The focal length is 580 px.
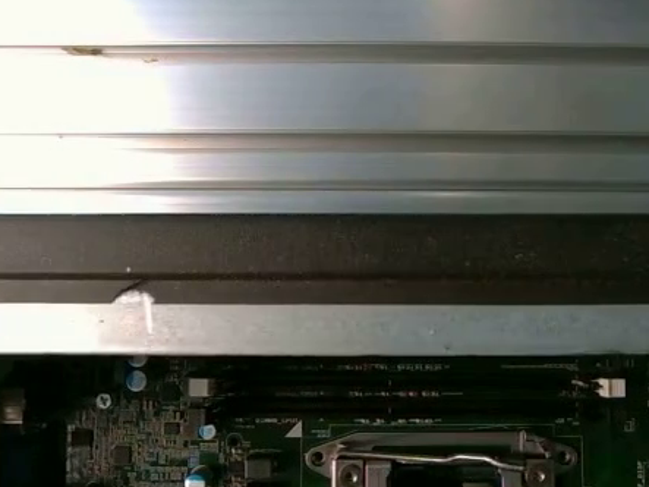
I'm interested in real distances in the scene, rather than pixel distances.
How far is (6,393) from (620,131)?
0.869 feet

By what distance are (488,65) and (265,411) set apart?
17.6 cm

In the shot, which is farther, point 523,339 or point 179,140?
point 179,140

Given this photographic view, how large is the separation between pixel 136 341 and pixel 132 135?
212 millimetres

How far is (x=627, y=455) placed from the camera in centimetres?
21.0

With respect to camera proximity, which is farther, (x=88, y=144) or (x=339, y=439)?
(x=88, y=144)

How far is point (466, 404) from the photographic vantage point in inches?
8.47

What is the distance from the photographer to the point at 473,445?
21.3cm

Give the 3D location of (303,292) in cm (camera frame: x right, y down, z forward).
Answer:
(-0.3, 0.6, 7.7)

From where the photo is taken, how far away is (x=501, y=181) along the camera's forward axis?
9.97 inches

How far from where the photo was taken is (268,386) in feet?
0.732

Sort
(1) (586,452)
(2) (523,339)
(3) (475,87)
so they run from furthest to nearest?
1. (3) (475,87)
2. (1) (586,452)
3. (2) (523,339)

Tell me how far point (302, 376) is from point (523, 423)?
0.086m

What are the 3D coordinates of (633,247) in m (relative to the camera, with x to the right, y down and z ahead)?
(0.040, 0.000, 0.072)

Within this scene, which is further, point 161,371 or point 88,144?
point 88,144

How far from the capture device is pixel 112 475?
22.8 cm

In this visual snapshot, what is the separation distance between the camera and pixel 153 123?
10.67 inches

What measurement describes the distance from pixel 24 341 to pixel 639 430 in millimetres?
214

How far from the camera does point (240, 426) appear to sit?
22.4 cm

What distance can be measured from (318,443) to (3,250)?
0.538 feet

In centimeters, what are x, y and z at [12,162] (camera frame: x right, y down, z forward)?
(-14.2, -3.7, 27.7)

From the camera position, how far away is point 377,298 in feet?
0.248

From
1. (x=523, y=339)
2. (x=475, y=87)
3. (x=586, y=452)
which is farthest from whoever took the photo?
(x=475, y=87)
